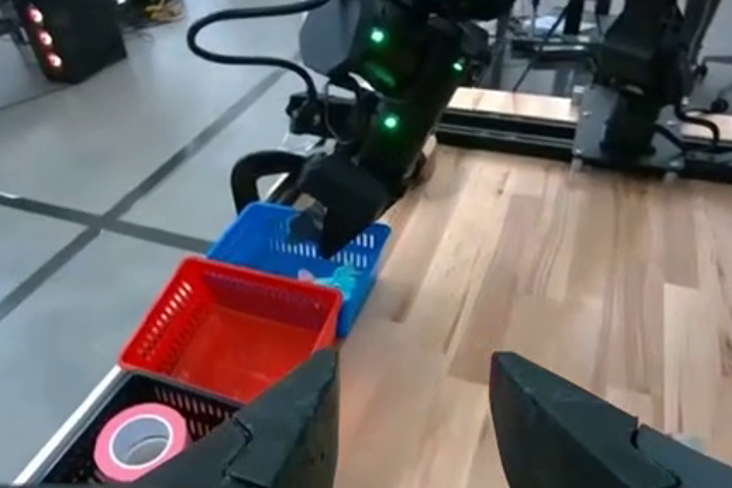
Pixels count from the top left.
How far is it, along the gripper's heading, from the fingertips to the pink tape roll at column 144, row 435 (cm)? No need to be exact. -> 23 centimeters
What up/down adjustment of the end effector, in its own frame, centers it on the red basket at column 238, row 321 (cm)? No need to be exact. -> Down by 15 centimeters
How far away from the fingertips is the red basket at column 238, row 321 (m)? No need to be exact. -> 0.42 meters
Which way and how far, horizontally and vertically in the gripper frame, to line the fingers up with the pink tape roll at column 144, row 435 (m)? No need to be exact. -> Left by 0.17 meters / down by 0.17 meters
